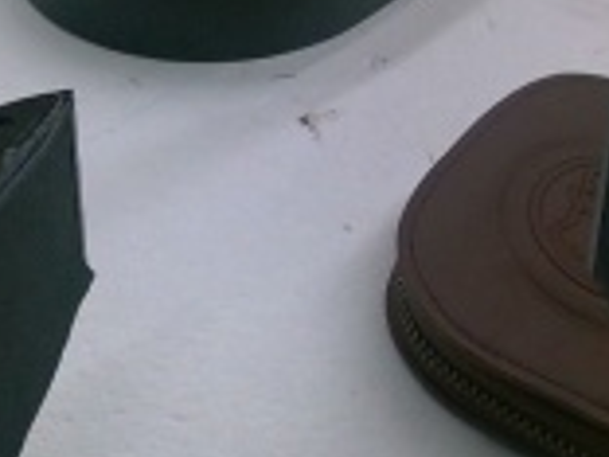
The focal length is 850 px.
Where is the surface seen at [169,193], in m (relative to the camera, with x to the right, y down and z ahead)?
(-0.038, -0.010, 0.238)

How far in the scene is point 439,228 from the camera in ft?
0.648

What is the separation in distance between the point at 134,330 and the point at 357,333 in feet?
0.178

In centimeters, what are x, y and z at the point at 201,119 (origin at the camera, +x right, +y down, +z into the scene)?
(-3.2, -3.4, 26.0)

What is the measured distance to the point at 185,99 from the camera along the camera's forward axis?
26.5cm

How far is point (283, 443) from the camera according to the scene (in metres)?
0.191

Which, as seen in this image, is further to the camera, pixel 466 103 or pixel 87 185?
pixel 466 103

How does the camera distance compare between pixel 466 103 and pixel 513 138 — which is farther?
pixel 466 103

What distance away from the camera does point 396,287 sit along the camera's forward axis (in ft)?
0.691

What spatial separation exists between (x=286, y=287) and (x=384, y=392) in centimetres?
3.7

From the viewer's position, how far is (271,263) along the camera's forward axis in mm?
224

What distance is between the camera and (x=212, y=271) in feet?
0.726

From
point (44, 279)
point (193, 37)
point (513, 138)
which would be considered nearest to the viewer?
point (44, 279)

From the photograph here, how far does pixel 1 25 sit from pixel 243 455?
0.180 m

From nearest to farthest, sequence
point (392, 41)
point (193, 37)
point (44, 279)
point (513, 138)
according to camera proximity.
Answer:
1. point (44, 279)
2. point (513, 138)
3. point (193, 37)
4. point (392, 41)

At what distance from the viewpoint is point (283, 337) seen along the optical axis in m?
0.209

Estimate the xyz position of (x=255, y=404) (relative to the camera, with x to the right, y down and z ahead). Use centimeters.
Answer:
(-1.1, 3.9, 19.7)

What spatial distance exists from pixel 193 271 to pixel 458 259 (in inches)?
2.74

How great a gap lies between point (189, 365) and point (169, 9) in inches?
4.63

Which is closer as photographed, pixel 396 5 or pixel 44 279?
pixel 44 279

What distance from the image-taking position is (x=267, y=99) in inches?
10.49

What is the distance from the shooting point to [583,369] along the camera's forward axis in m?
0.175

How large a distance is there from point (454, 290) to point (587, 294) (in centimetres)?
2.9
